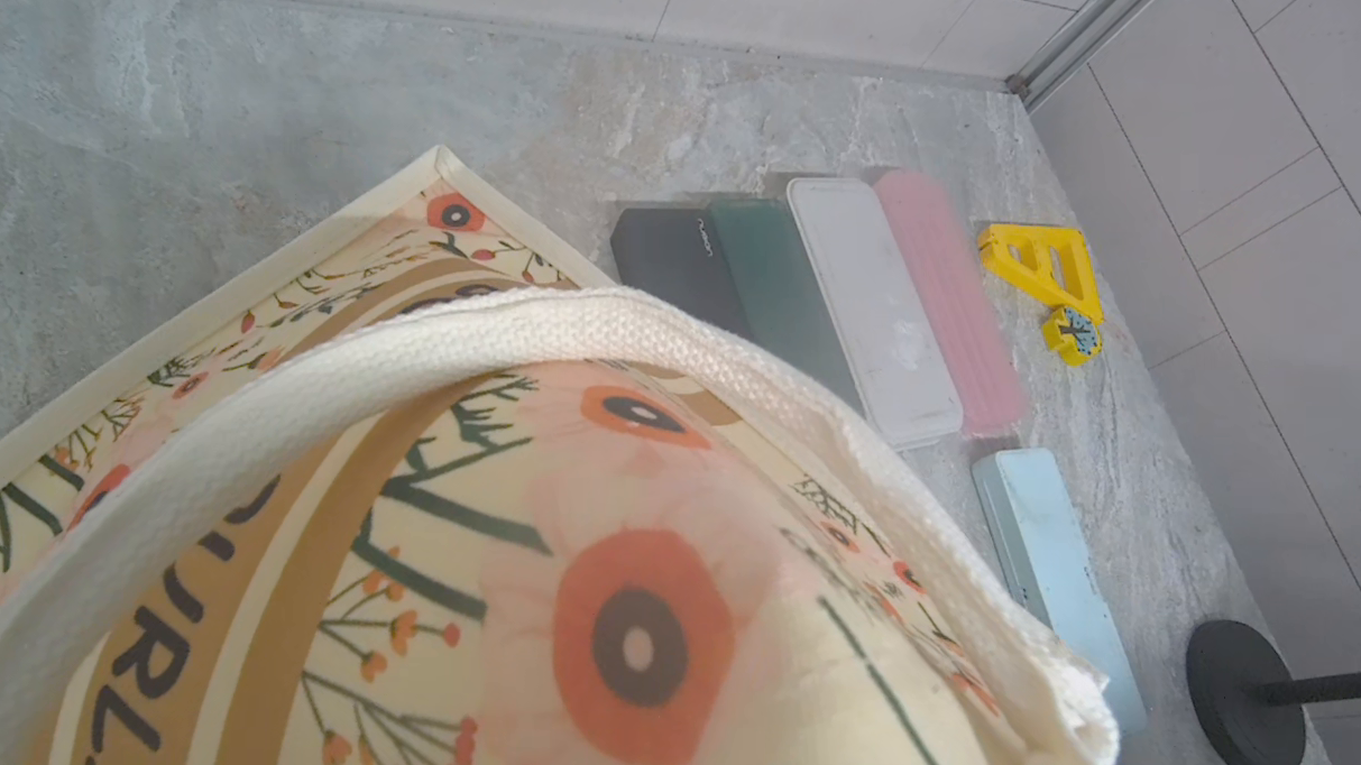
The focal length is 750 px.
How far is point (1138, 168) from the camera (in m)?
0.743
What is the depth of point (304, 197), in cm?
42.5
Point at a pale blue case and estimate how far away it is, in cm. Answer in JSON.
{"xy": [1044, 558], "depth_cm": 55.6}
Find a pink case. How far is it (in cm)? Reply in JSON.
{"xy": [916, 203], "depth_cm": 62.1}
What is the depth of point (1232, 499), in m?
0.715
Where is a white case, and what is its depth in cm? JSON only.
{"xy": [856, 259], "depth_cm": 56.1}
